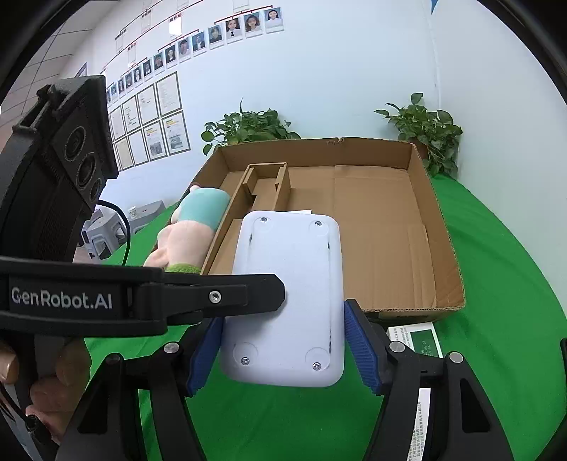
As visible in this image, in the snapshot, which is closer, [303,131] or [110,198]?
[303,131]

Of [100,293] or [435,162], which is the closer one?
[100,293]

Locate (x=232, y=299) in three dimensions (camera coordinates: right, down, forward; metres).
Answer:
(-0.021, 0.022, 0.087)

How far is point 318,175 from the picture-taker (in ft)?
1.485

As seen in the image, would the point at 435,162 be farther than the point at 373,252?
Yes

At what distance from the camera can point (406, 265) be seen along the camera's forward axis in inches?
11.57

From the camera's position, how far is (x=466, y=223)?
1.410 ft

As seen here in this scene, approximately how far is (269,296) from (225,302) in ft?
0.083

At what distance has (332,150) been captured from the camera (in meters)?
0.430

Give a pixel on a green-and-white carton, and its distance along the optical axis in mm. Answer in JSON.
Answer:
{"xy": [415, 337], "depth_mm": 194}

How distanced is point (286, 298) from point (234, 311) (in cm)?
3.3

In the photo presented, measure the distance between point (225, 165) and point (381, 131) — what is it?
3.142ft

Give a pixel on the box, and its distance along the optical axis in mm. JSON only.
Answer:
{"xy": [443, 248], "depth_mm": 247}

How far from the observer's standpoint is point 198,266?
29.3cm

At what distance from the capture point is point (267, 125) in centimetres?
103.4

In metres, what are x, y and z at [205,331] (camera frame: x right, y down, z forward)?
(-0.034, 0.037, 0.086)

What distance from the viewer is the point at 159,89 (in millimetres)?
1172

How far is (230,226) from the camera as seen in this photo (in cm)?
34.9

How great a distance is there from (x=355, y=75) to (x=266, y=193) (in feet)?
3.405
